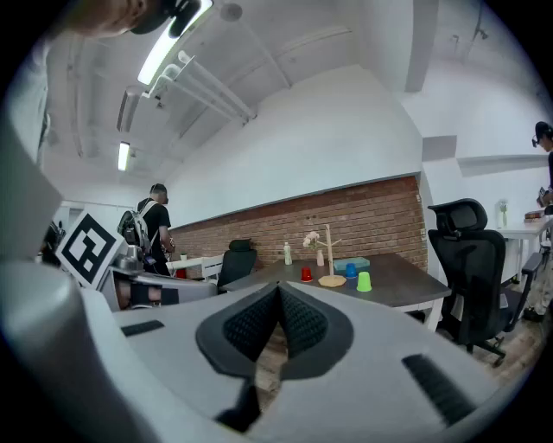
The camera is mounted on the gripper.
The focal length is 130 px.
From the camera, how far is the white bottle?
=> 124 cm
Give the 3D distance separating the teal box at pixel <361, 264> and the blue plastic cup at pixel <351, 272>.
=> 21 cm
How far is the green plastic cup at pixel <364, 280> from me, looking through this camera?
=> 51 cm
